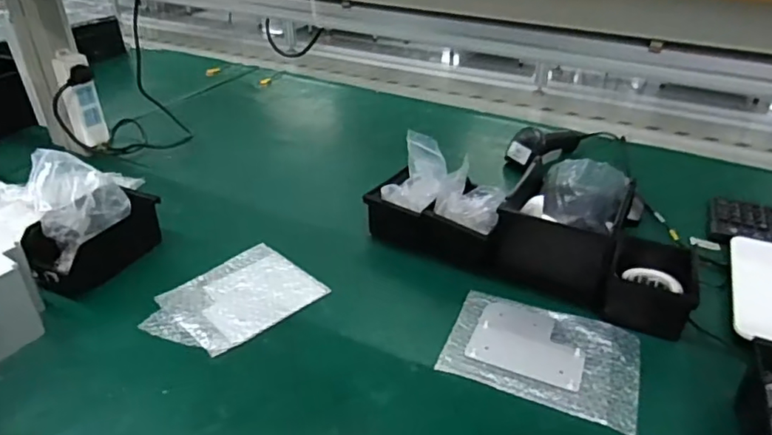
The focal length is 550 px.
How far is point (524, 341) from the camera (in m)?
0.679
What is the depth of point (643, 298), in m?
0.694
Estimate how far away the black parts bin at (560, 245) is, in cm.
78.9
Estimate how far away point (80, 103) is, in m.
1.028
